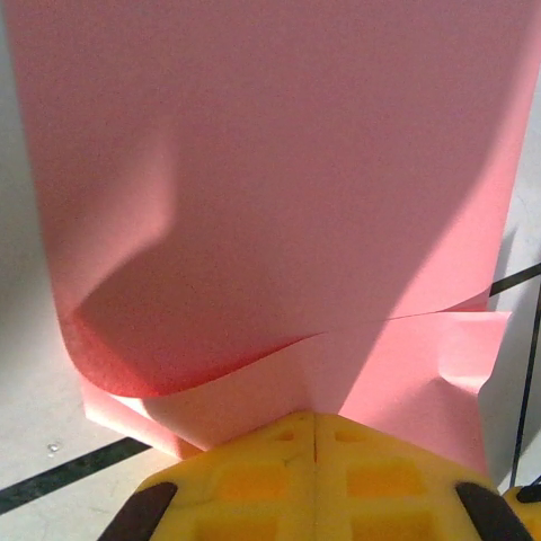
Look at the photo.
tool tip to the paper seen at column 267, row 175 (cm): 5.5
